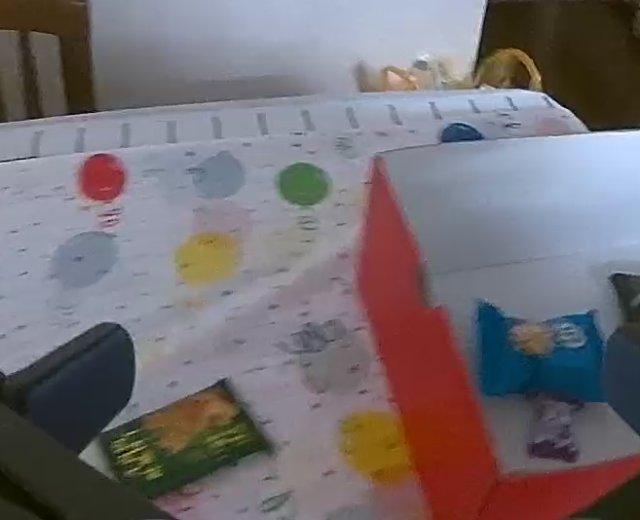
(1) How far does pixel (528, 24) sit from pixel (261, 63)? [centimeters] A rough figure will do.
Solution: Approximately 141 cm.
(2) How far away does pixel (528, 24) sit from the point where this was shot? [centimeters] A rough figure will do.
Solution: Around 236 cm.
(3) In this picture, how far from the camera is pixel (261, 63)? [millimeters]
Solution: It's 1311 mm away.
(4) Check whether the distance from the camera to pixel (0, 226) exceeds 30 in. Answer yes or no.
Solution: no
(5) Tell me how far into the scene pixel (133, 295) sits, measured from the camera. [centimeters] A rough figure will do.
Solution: Estimated at 46 cm.
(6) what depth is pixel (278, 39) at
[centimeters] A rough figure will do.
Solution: Approximately 128 cm.
